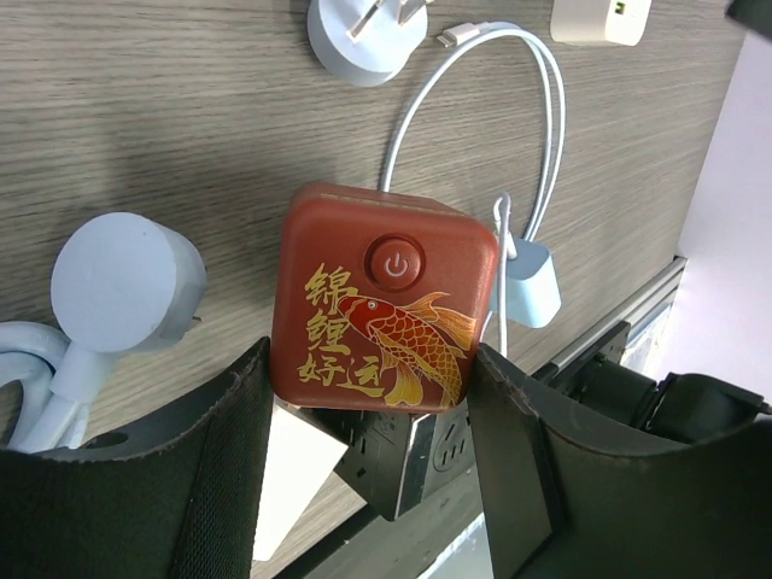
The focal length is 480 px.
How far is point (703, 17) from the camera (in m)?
0.40
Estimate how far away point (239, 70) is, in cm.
14.5
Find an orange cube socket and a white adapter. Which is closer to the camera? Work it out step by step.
Orange cube socket: pixel (387, 272), depth ≈ 11.7 cm
White adapter: pixel (583, 23), depth ≈ 24.0 cm
Depths: 11.7 < 24.0
Answer: orange cube socket
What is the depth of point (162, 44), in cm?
12.8
